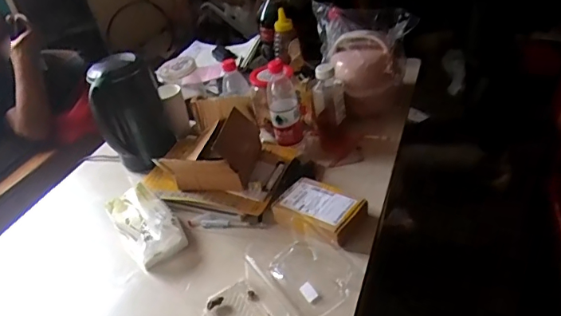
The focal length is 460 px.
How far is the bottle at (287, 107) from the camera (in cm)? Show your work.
Edge pixels: (275, 58), (292, 145)
Physical size: about 19.9 cm
Size in pixels = sqrt((292 - 275)^2 + (145 - 58)^2) = 89 px
Depth = focal length * physical size / size in pixels = 460 * 19.9 / 89 = 102.9 cm
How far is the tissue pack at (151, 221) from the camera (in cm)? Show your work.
Edge pixels: (126, 191), (169, 257)
Physical size: about 15.4 cm
Size in pixels = sqrt((169 - 126)^2 + (257 - 191)^2) = 79 px
Depth = focal length * physical size / size in pixels = 460 * 15.4 / 79 = 89.7 cm
